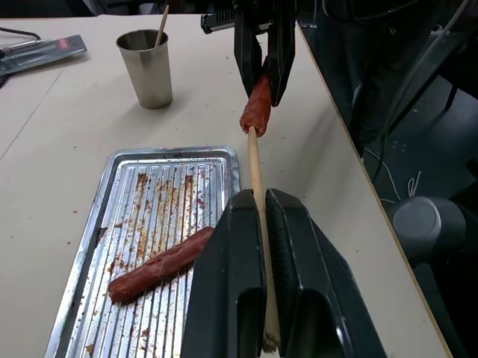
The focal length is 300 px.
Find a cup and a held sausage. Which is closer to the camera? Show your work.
Cup: pixel (151, 67), depth ~ 36.0 cm
Held sausage: pixel (257, 104), depth ~ 16.9 cm
Compare the depths: 16.9 < 36.0
Closer: held sausage
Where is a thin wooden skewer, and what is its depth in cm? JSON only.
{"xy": [254, 164], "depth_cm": 12.1}
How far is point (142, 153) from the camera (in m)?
0.33
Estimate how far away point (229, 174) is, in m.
0.31
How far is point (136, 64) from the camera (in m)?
0.36
